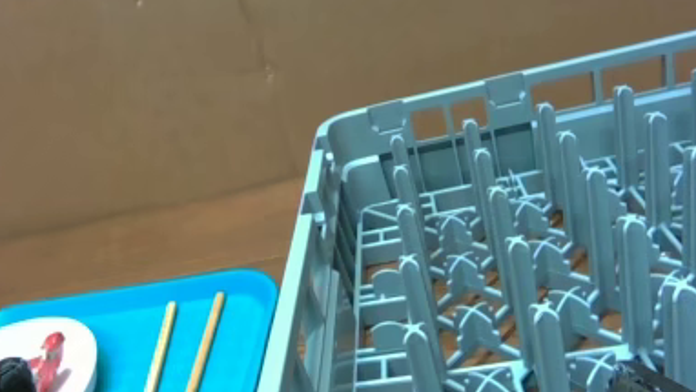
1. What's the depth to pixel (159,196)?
about 66.9 cm
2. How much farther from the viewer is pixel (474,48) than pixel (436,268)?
about 15.0 cm
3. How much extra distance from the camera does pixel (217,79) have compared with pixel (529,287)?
about 30.7 cm
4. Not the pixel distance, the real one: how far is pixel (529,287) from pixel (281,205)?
about 34.4 cm
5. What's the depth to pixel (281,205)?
about 59.3 cm
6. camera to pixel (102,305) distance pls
about 48.9 cm
